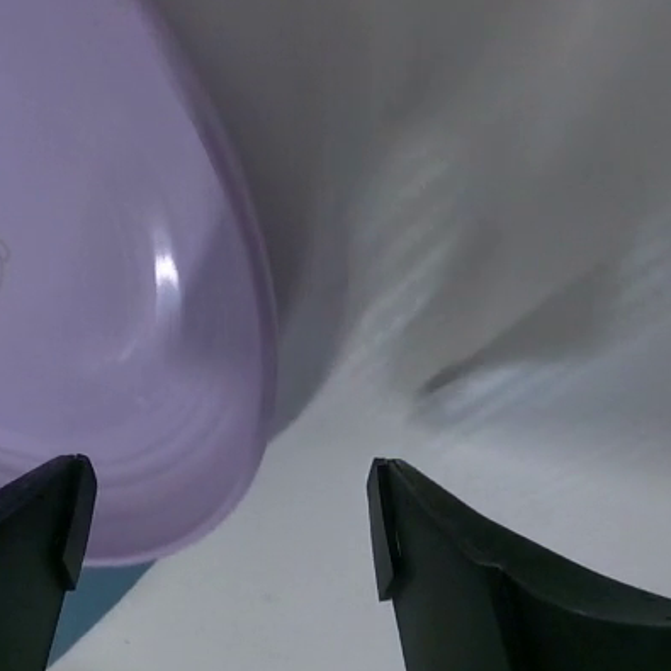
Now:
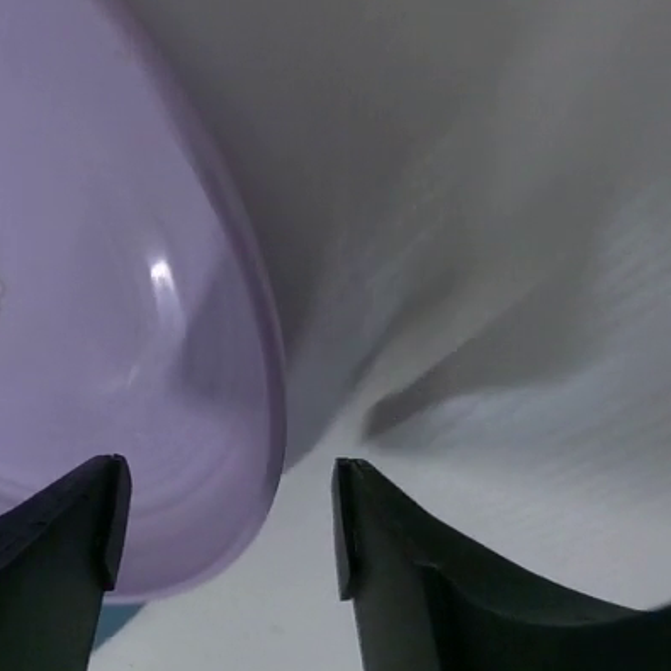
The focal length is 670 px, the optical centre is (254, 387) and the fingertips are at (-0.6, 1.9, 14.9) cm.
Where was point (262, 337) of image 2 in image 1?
[257, 295]
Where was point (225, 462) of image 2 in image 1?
[218, 424]
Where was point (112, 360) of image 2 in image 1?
[111, 329]
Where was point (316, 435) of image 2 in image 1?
[310, 392]
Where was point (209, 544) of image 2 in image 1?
[205, 501]
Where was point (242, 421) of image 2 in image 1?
[236, 382]
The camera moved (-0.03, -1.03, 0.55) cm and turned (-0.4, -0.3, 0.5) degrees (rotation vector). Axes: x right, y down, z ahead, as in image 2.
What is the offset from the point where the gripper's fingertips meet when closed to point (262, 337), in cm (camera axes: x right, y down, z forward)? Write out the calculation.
Same point in image 1: (257, 295)
Lens distortion: small
Without the rotation = (257, 295) rotated by (0.4, 0.3, -0.5) degrees = (260, 290)
Disparity in y = 290 − 337 = -47 px
Pixels from centre = 290 − 387 = -97 px
Depth = (focal length × move down − pixels from centre × move ahead) / disparity = (670 × (-1.03) − (-97) × 0.55) / (-47) = (-690.1 − (-53.35)) / (-47) = -636.75 / (-47) = 13.5 cm
Right of the camera = (x − centre x) × depth / focal length = (262 − 254) × 13.5 / 670 = 0.2 cm
Down from the camera = (y − centre y) × depth / focal length = (337 − 387) × 13.5 / 670 = -1.0 cm
From the fingertips = (right, down, depth) − fingertips = (0.2, -1.0, 13.5) − (-0.6, 1.9, 14.9) = (0.8, -2.9, -1.4) cm
Between the fingers? no
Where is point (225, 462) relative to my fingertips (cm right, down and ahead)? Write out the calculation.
Same point in image 1: (218, 424)
Lens distortion: small
Without the rotation = (218, 424) rotated by (0.4, 0.3, -0.5) degrees = (222, 420)
Disparity in y = 420 − 462 = -42 px
Pixels from centre = 420 − 387 = 33 px
Depth = (focal length × move down − pixels from centre × move ahead) / disparity = (670 × (-1.03) − 33 × 0.55) / (-42) = (-690.1 − 18.15) / (-42) = -708.25 / (-42) = 16.9 cm
Right of the camera = (x − centre x) × depth / focal length = (225 − 254) × 16.9 / 670 = -0.7 cm
Down from the camera = (y − centre y) × depth / focal length = (462 − 387) × 16.9 / 670 = 1.9 cm
From the fingertips = (right, down, depth) − fingertips = (-0.7, 1.9, 16.9) − (-0.6, 1.9, 14.9) = (-0.1, 0.0, 2.0) cm
Between the fingers? maybe
